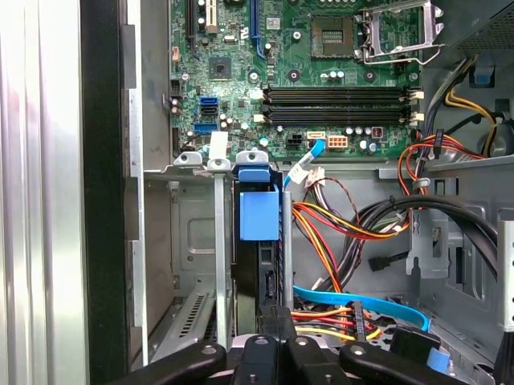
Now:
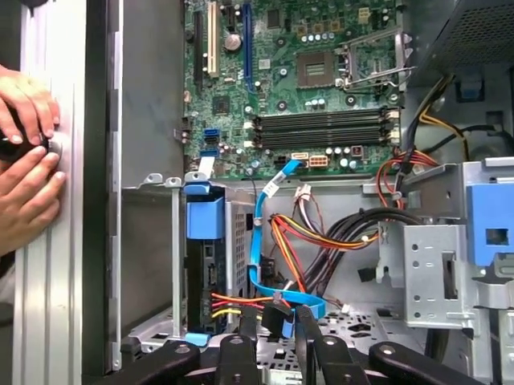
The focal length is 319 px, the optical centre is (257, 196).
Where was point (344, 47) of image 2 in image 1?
[365, 15]
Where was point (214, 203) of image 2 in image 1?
[276, 193]
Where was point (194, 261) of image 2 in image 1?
[246, 268]
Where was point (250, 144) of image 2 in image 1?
[262, 119]
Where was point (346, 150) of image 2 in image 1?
[367, 131]
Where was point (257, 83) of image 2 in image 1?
[267, 46]
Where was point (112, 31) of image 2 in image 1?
out of view
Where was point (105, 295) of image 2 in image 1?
[126, 325]
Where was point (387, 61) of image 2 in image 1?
[408, 36]
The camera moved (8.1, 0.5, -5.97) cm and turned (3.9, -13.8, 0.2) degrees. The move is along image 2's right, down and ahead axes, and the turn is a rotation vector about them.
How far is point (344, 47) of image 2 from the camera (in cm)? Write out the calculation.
In image 1: (365, 15)
Lens distortion: small
Corrected for the turn = (365, 15) rotated by (-3.9, 13.8, -0.2) degrees = (453, 23)
Disparity in x = 453 - 344 = 109 px
Pixels from centre = 453 - 257 = 196 px
Depth = (focal length · move right - pixels from centre · move ahead) / disparity = (319 · 8.1 - 196 · (-5.97)) / 109 = (2583.9 - (-1170.12)) / 109 = 3754.02 / 109 = 34.4 cm
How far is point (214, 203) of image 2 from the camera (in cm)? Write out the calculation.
In image 1: (276, 193)
Lens distortion: small
Corrected for the turn = (276, 193) rotated by (-3.9, 13.8, -0.2) degrees = (356, 215)
Disparity in x = 356 - 214 = 142 px
Pixels from centre = 356 - 257 = 99 px
Depth = (focal length · move right - pixels from centre · move ahead) / disparity = (319 · 8.1 - 99 · (-5.97)) / 142 = (2583.9 - (-591.03)) / 142 = 3174.93 / 142 = 22.4 cm
